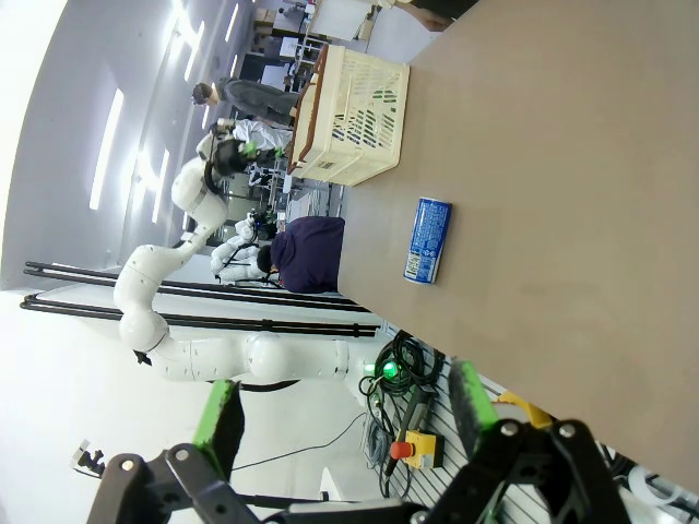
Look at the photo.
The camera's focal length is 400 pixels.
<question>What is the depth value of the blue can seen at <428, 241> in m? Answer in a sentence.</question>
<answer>Seen from the camera, the blue can seen at <428, 241> lies at a depth of 0.59 m.</answer>
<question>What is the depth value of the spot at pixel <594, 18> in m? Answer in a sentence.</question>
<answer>Seen from the camera, the spot at pixel <594, 18> lies at a depth of 0.31 m.</answer>
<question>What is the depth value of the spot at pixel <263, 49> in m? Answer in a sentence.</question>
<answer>Seen from the camera, the spot at pixel <263, 49> lies at a depth of 4.90 m.</answer>
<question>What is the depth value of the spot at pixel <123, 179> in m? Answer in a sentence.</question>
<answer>Seen from the camera, the spot at pixel <123, 179> lies at a depth of 2.92 m.</answer>
